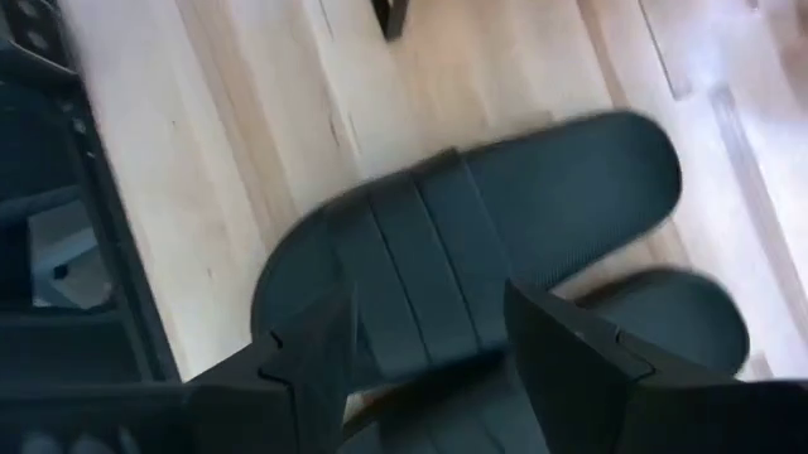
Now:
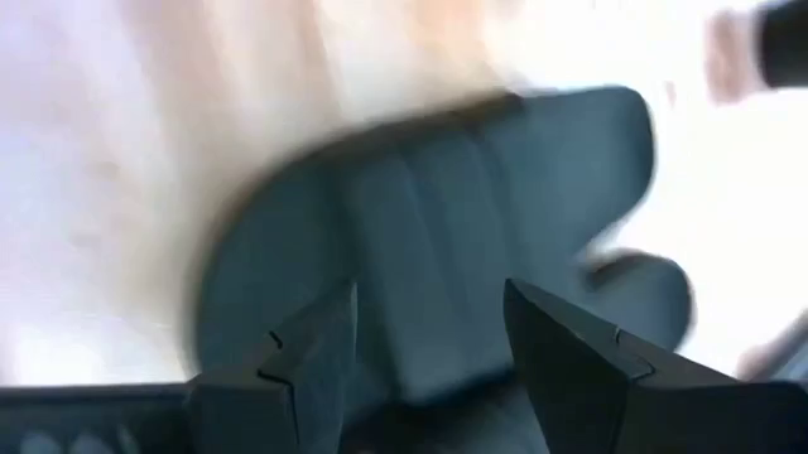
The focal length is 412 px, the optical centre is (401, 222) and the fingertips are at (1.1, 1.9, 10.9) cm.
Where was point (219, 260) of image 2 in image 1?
[270, 277]
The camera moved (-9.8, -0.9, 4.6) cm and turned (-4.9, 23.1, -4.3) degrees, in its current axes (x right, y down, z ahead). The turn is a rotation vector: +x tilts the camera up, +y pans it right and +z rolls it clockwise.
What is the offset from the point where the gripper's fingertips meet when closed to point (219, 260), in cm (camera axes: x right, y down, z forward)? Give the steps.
Same point in image 1: (270, 277)
Lens distortion: small
Corrected for the turn = (270, 277) rotated by (4.9, -23.1, 4.3) degrees = (45, 231)
Shift in x = 45 - 219 = -174 px
Pixels from centre = 45 - 401 = -356 px
Depth = (focal length · move right - pixels from centre · move ahead) / shift = (412 · (-9.8) - (-356) · 4.6) / (-174) = (-4037.6 - (-1637.6)) / (-174) = -2400 / (-174) = 13.8 cm
Right of the camera = (x - centre x) · depth / focal length = (219 - 401) · 13.8 / 412 = -6.1 cm
Down from the camera = (y - centre y) · depth / focal length = (260 - 222) · 13.8 / 412 = 1.3 cm
From the fingertips = (right, down, depth) - fingertips = (-6.1, 1.3, 13.8) - (1.1, 1.9, 10.9) = (-7.2, -0.6, 2.9) cm
Would the fingertips close on that exact spot? no
